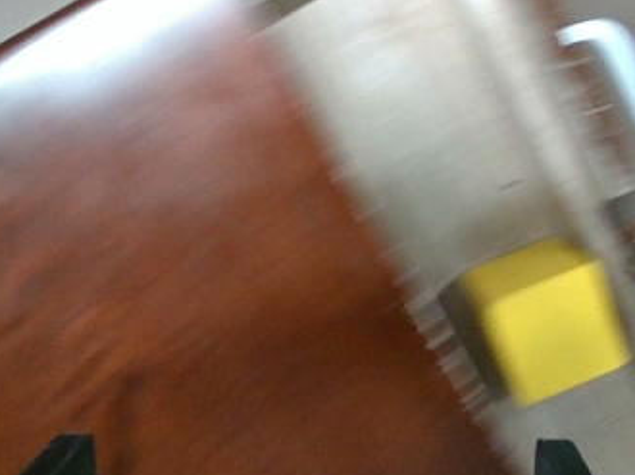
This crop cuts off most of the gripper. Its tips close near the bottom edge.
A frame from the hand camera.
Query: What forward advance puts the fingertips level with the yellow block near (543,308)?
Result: 138 mm
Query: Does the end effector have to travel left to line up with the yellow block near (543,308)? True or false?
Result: false
